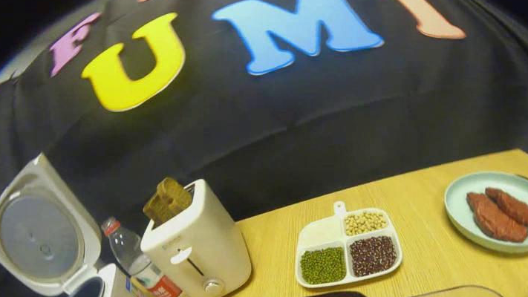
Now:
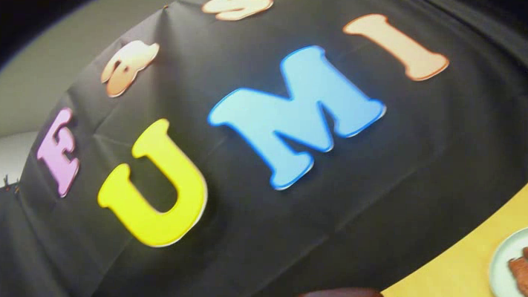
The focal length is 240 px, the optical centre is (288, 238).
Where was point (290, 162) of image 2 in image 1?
[272, 56]
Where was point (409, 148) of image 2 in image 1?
[395, 75]
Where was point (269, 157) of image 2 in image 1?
[254, 48]
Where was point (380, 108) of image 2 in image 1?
[378, 41]
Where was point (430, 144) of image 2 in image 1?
[418, 80]
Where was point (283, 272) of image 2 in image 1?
[229, 158]
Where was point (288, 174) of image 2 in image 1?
[266, 64]
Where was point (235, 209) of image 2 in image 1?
[203, 84]
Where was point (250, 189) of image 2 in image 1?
[225, 70]
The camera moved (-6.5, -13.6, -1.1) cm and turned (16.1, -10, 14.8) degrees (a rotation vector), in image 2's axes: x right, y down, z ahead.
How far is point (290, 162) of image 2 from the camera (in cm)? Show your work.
Same point in image 1: (272, 56)
Lens distortion: too large to triangulate
Depth ≈ 54.1 cm
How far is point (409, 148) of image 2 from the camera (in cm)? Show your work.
Same point in image 1: (395, 75)
Lens distortion: too large to triangulate
Depth ≈ 49.9 cm
